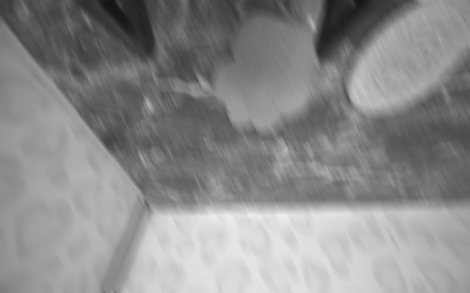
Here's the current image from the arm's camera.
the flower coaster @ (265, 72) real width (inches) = 4.2
